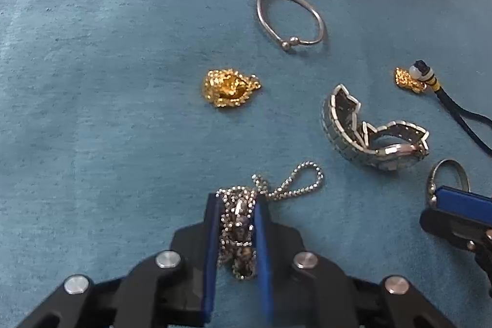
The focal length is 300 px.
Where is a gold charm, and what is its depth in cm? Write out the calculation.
Pixel: (225, 88)
Endpoints: (202, 89), (260, 86)
Size in the image = sqrt((260 - 202)^2 + (89 - 86)^2) = 58 px
Actual size ≈ 3.1 cm
Depth = focal length * actual size / size in the image = 300 * 3.1 / 58 = 16.0 cm
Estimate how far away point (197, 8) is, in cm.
16.6
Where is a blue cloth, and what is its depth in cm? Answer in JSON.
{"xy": [34, 134], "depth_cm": 12.0}
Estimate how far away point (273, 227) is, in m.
0.097
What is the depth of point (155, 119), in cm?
13.9
